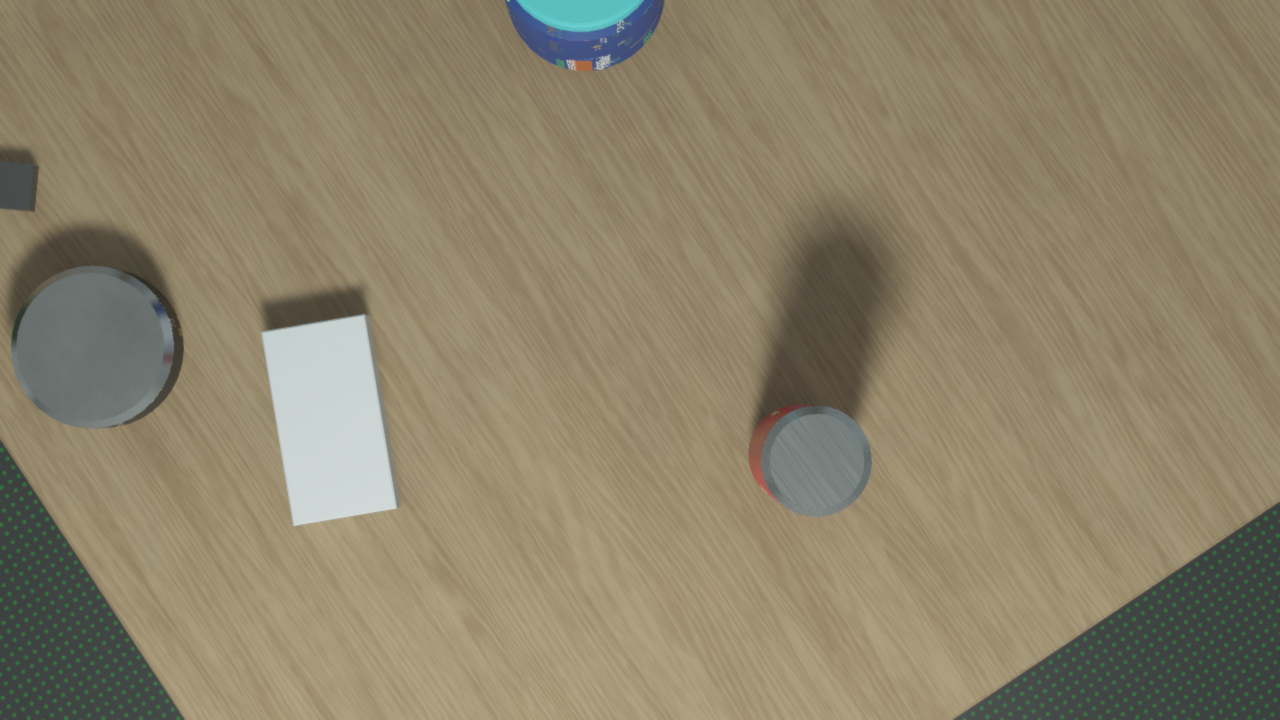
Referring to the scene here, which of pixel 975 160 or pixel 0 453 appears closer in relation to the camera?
pixel 975 160

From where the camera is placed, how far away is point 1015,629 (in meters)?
1.20

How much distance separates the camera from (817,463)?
1.07 m

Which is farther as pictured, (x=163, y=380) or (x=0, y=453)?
(x=0, y=453)

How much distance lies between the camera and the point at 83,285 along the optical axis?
45.94 inches

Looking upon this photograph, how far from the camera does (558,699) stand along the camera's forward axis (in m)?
1.20

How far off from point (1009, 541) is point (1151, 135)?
0.23 metres

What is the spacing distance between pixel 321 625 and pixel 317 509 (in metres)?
0.07

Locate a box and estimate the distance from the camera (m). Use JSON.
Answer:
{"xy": [331, 419], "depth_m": 1.177}

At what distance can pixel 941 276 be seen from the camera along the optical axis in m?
1.20

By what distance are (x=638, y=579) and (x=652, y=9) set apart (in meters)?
0.30

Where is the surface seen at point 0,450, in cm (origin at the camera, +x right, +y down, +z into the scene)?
(-57.8, 8.2, 202.7)

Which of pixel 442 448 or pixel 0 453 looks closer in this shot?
pixel 442 448

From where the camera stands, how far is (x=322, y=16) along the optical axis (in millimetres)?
1205

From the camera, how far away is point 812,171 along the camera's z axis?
120.3 cm

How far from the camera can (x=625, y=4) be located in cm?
107.9

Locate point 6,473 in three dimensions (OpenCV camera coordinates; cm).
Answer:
(-57.3, 10.3, 202.7)

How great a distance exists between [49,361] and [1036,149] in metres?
0.53
